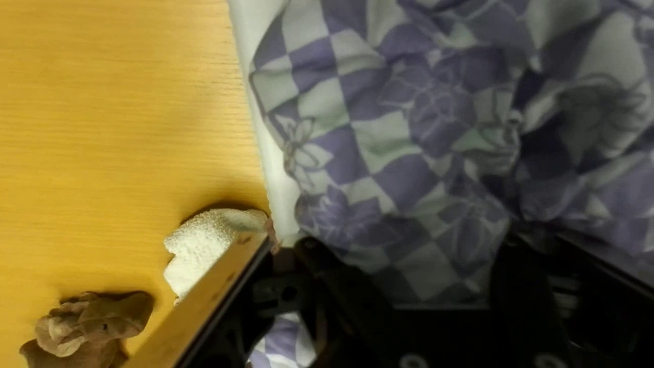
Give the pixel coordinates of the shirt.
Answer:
(347,138)

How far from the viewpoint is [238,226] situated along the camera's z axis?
348 millimetres

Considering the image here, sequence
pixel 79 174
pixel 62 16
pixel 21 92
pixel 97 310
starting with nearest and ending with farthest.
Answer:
1. pixel 62 16
2. pixel 21 92
3. pixel 79 174
4. pixel 97 310

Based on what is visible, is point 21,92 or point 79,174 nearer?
point 21,92

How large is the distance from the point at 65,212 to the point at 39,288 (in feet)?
0.42

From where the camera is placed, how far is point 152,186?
0.36 m

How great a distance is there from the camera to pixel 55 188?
37.1 centimetres

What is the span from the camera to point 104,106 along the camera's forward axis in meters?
0.33

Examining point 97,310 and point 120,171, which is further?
point 97,310

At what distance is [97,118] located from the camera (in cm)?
33.3

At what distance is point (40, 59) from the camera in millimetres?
310

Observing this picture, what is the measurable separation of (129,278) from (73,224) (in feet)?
0.27

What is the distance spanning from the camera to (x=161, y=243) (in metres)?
0.40

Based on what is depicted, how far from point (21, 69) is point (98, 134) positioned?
0.07 meters

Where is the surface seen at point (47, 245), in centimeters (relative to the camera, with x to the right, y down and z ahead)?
(-30.3, 6.6, 40.6)

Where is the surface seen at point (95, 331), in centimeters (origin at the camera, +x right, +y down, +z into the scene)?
(-24.5, 15.6, 39.6)

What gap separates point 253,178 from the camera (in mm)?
354

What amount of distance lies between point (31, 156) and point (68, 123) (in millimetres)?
57
